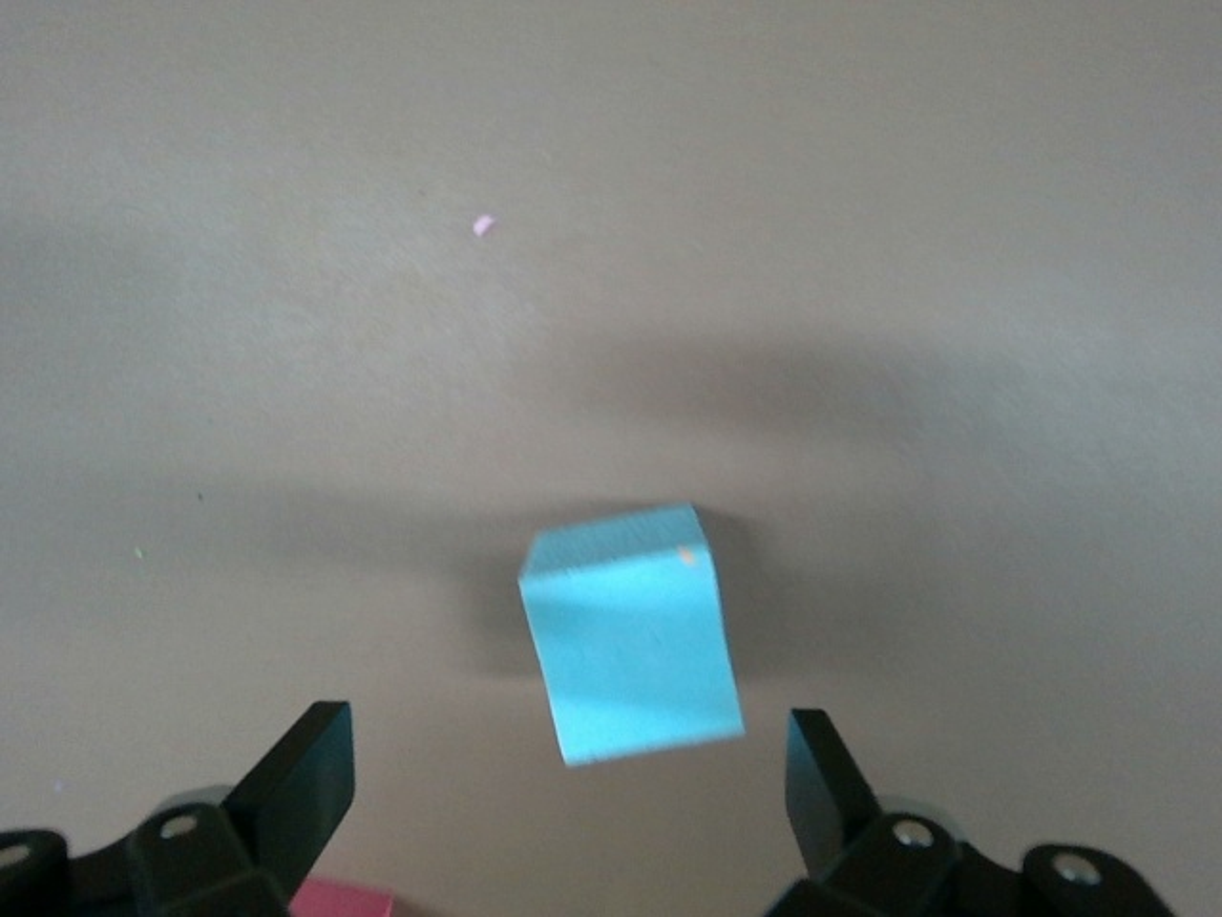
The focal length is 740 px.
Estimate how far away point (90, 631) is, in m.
0.28
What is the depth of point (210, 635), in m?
0.29
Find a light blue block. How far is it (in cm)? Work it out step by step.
Location: (632, 654)
Edge pixels: (537, 652), (722, 617)
Apparent span = sqrt((722 - 537)**2 + (652 - 617)**2) = 188 px
Actual span ~ 5.8 cm
Distance from the camera = focal length * actual span / apparent span = 740 * 5.8 / 188 = 22.8 cm
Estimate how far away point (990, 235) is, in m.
0.26
